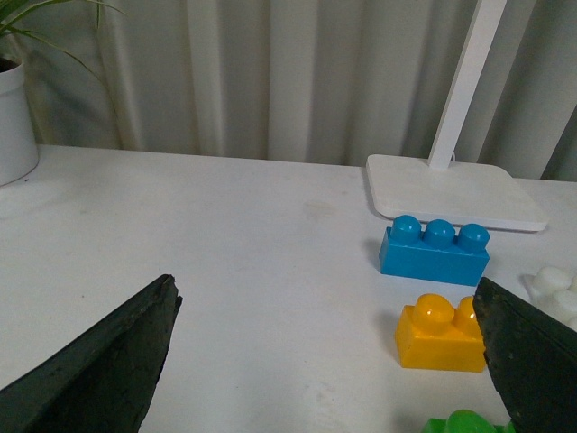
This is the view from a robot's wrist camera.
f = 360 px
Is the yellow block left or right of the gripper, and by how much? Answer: Right 3.8 inches.
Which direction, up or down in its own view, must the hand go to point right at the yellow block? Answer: Down.
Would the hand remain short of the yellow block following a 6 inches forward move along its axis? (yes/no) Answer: No.
